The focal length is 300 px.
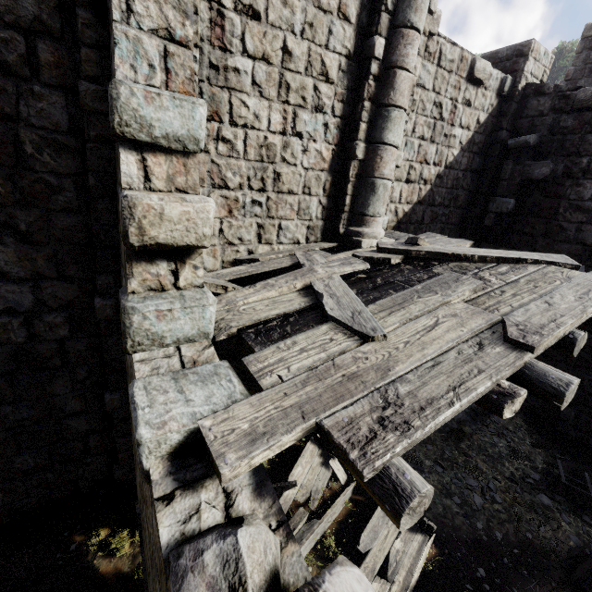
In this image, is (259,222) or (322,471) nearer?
(259,222)

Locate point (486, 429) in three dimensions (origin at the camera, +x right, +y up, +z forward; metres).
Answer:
(4.87, -3.43, 7.59)

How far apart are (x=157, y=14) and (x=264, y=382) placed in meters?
3.66

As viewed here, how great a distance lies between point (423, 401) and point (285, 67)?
5288 mm

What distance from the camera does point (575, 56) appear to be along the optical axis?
10570 mm

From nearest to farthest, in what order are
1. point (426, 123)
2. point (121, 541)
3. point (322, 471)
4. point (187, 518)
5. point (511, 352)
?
point (187, 518)
point (511, 352)
point (121, 541)
point (322, 471)
point (426, 123)

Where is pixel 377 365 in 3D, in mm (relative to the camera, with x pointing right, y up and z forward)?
(718, -613, 2598)

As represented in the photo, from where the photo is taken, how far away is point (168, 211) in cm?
270

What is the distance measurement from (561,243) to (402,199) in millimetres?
4030

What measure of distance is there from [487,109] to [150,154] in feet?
28.4

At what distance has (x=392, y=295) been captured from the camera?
12.0ft

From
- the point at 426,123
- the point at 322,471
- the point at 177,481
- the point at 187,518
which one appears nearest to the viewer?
the point at 187,518

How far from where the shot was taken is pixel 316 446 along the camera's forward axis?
20.7 feet

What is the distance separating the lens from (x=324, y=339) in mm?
2947

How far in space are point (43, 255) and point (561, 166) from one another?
418 inches

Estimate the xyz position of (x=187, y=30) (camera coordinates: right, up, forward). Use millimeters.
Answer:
(-1130, 2754, 3076)

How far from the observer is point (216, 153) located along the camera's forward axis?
468 centimetres

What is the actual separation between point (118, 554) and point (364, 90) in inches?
351

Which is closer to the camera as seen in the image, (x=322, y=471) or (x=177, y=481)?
(x=177, y=481)

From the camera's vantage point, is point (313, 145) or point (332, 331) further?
point (313, 145)

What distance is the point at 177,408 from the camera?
2184mm

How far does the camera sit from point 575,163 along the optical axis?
6.93 metres

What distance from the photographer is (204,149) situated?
457 centimetres
